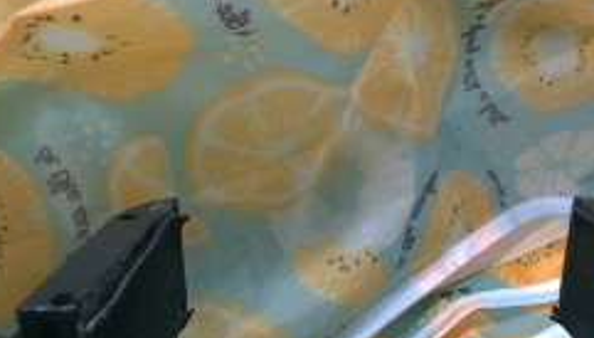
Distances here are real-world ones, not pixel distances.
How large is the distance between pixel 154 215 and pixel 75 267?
1.8cm

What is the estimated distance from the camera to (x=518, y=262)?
0.612ft

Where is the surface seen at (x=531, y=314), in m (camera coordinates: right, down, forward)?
(0.079, 0.049, 0.172)

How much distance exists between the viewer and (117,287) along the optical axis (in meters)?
0.072

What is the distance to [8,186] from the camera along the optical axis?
4.52 inches

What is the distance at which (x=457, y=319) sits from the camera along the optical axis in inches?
6.67

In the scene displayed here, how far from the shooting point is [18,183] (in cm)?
11.5

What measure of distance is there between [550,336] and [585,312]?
92 millimetres

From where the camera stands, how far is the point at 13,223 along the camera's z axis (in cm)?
11.6

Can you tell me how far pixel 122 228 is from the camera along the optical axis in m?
0.085

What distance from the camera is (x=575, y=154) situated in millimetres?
186

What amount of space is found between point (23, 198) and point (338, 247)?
0.080 metres

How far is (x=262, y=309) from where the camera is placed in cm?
14.8

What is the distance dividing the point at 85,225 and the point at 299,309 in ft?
0.222

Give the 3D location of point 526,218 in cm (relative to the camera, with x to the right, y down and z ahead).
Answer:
(8.3, 1.8, 18.8)

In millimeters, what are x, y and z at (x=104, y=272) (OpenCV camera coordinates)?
(-25, 14, 72)
